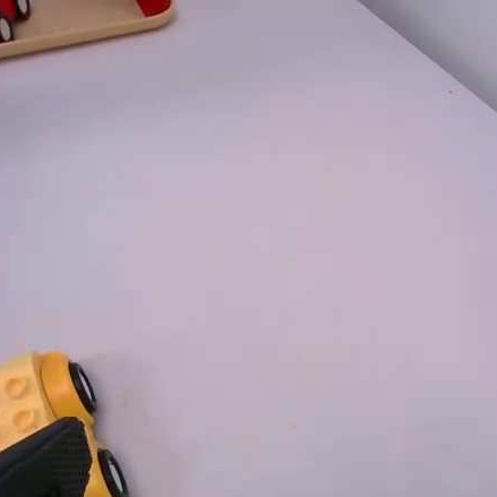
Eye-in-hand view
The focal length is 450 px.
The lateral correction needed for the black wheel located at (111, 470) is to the left.
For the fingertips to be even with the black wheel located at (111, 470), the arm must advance 6.8 centimetres.
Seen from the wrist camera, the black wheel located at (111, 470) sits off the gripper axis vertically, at 9.0 centimetres down.
